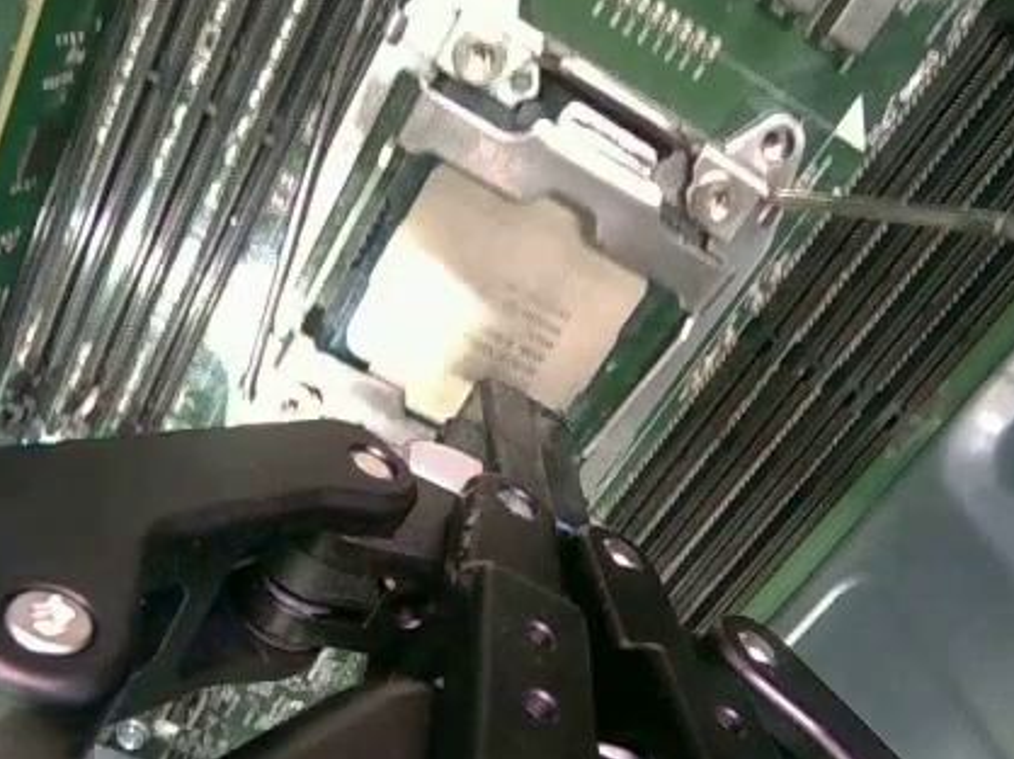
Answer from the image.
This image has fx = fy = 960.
Question: Hey, how wide's the cpu at (483, 294)?
A) 94 mm
B) 43 mm
Answer: B) 43 mm

Question: how far away is the cpu at (483, 294) from the camera in this shot
A) 79 mm
B) 169 mm
C) 37 mm
Answer: B) 169 mm

